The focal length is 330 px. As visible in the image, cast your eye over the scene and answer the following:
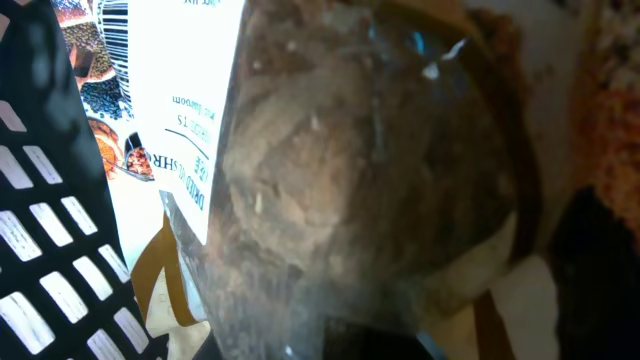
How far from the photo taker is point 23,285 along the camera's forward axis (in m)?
0.150

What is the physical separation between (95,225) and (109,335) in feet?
0.231

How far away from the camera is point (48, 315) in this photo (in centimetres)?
15.2

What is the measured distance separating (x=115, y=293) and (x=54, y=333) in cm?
4.1

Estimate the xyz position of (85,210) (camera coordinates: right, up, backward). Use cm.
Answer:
(-14.7, -2.0, -20.5)

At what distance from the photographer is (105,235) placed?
208mm

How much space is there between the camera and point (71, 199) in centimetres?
20.0

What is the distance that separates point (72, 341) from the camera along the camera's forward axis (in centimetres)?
15.5

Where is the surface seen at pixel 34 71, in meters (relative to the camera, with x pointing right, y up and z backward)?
(-0.186, 0.071, -0.212)

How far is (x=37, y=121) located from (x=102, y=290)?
118 millimetres

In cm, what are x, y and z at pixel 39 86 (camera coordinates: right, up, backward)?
(-18.4, 6.1, -21.3)

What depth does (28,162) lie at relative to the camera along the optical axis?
0.188 metres

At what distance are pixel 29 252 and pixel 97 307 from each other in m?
0.044

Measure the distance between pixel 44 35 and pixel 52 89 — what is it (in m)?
0.035

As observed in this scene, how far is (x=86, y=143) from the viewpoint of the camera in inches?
8.89

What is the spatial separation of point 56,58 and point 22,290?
0.156m

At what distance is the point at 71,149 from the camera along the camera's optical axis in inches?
8.60

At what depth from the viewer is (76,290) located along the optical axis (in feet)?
0.560
